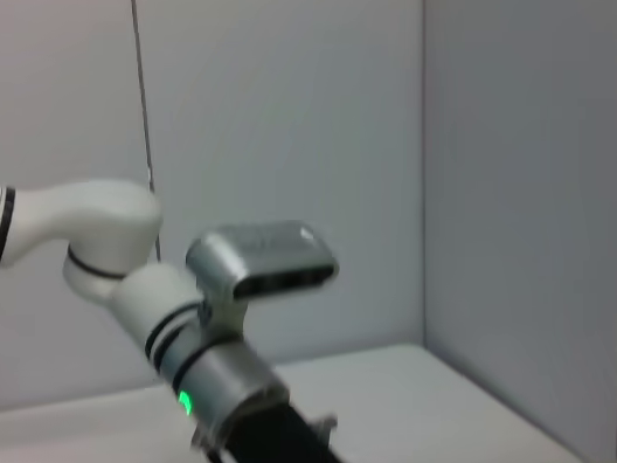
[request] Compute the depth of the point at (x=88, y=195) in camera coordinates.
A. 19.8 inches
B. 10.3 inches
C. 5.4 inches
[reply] A.
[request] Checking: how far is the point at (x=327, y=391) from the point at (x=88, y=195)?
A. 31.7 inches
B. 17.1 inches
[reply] B.
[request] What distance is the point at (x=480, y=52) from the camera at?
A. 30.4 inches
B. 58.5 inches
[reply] A.
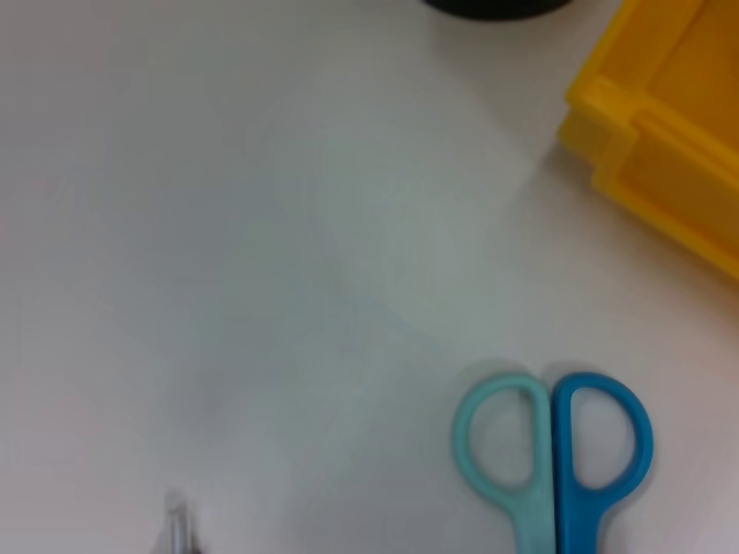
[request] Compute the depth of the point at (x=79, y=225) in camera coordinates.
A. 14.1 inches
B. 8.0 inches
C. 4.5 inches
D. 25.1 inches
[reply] B.
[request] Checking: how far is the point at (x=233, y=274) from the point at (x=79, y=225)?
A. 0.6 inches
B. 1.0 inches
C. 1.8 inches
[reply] C.
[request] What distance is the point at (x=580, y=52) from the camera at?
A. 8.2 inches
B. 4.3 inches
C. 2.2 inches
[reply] A.
